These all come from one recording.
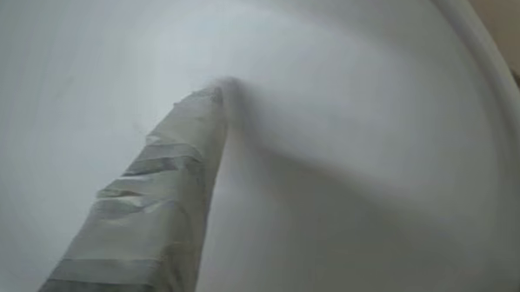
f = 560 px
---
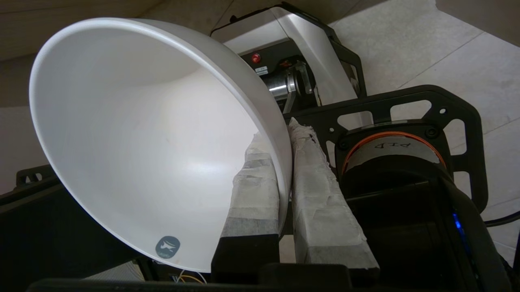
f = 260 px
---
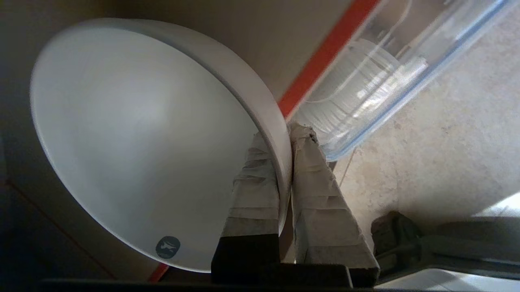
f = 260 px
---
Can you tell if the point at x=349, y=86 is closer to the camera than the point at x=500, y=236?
Yep
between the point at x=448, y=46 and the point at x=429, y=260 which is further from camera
The point at x=429, y=260
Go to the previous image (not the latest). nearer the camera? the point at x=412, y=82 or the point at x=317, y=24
The point at x=317, y=24
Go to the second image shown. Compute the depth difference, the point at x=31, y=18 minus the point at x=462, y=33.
Around -229 mm
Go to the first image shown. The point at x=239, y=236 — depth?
Around 164 mm
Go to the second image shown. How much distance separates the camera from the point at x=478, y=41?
Around 823 mm
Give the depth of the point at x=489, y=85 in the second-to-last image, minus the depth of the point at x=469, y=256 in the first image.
753 mm
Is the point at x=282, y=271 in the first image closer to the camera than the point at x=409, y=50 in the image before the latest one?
Yep
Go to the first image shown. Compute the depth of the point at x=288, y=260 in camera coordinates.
Around 158 mm
